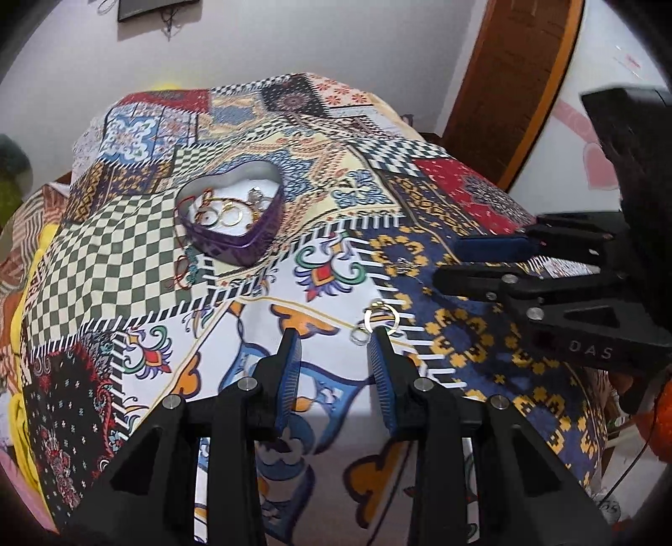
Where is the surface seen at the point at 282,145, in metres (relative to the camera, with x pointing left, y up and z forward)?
(0.070, 0.162, 0.302)

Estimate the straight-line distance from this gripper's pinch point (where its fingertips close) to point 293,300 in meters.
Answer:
0.034

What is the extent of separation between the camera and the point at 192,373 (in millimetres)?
134

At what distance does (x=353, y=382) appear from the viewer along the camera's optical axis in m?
0.114

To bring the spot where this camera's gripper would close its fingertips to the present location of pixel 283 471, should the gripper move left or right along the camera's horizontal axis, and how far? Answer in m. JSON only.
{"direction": "left", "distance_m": 0.022}

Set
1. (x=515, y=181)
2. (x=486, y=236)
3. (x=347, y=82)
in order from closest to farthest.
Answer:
1. (x=486, y=236)
2. (x=515, y=181)
3. (x=347, y=82)

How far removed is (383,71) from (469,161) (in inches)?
37.66

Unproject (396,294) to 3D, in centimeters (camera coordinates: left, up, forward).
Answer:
(-3.6, -1.4, 15.3)

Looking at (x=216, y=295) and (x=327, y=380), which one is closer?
(x=327, y=380)

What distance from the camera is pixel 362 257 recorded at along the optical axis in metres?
0.168

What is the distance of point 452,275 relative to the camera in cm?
12.8

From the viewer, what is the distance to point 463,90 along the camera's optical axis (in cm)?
148.2

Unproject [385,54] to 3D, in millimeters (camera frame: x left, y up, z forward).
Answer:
(-306, 1357, 1175)

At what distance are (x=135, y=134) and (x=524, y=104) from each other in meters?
1.983

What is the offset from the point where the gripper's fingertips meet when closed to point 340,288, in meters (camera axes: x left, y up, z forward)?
(-0.002, 0.024, 0.022)

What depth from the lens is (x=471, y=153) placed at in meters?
1.671

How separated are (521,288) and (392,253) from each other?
3.75 inches

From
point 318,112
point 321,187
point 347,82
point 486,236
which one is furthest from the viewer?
point 347,82

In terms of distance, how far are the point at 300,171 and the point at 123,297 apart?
21.7 centimetres

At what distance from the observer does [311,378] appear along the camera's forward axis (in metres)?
0.115

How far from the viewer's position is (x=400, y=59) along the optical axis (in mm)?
1231

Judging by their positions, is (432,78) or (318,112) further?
(432,78)

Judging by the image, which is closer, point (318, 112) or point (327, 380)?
point (327, 380)

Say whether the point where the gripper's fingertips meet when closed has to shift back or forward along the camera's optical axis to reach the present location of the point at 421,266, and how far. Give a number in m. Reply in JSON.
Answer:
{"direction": "forward", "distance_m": 0.039}

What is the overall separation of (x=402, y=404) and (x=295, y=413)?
5.6 cm

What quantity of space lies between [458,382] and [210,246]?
19.3 centimetres

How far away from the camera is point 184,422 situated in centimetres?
5.6
